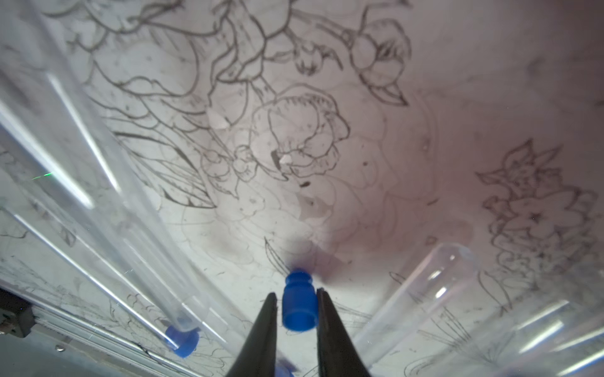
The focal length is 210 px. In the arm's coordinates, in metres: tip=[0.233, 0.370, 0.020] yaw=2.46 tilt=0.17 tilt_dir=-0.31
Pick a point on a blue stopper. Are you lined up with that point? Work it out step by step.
Blue stopper: pixel (300, 304)
Going straight down, the gripper lands at: (298, 305)
Gap right in the picture: about 0.002 m
Gap up in the picture: about 0.008 m
Picture right, in the arm's axes = (cos(yaw), sin(yaw)) = (cos(2.46), sin(2.46)) = (-0.777, 0.630)
Picture up, in the arm's axes = (-sin(yaw), cos(yaw)) = (-0.630, -0.777)
Move = gap right * picture right + gap up * picture up = 0.002 * (-0.777, 0.630) + 0.008 * (-0.630, -0.777) = (-0.007, -0.005) m
New position = tip + move = (0.233, 0.370) + (-0.007, -0.005) = (0.226, 0.365) m
Length of the move = sqrt((-0.007)^2 + (-0.005)^2) = 0.009 m
Lined up (within 0.02 m)? 0.009 < 0.02, so yes
